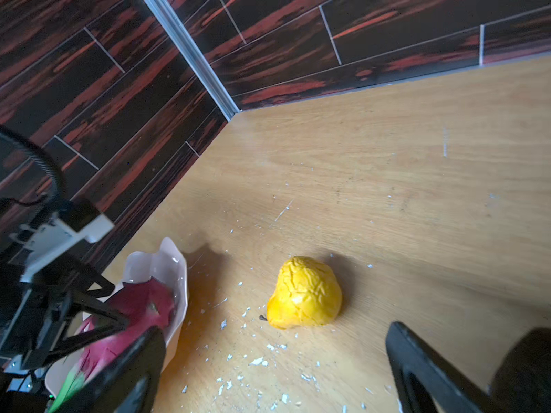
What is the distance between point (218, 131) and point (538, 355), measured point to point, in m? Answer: roughly 0.823 m
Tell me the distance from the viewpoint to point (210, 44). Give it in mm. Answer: The camera is 654 mm from point (210, 44).
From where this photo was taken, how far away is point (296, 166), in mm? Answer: 428 mm.
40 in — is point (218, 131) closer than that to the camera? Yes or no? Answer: Yes
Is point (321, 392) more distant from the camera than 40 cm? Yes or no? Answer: No
